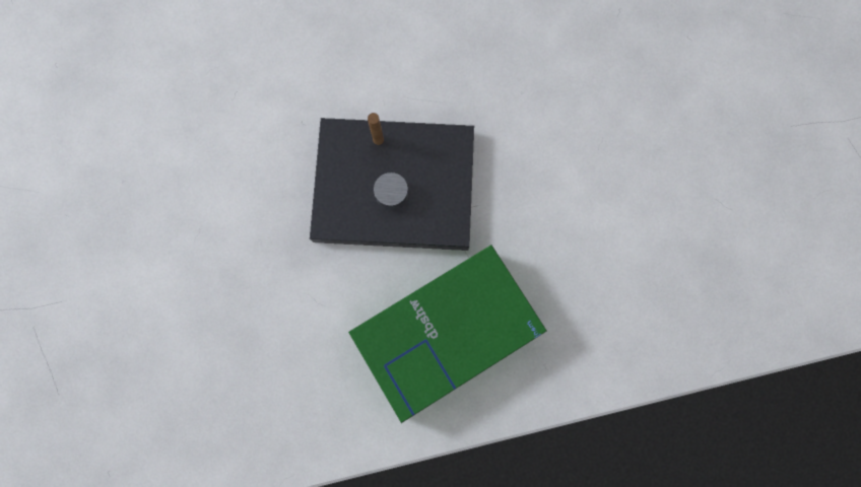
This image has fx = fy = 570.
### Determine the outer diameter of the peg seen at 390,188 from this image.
0.022 meters

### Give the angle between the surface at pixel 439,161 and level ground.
0°

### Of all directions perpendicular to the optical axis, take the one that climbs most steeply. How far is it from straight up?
80°

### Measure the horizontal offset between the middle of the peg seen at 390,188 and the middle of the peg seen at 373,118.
0.040 meters

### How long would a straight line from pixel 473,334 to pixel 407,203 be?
0.097 meters

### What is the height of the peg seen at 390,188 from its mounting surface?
0.014 meters

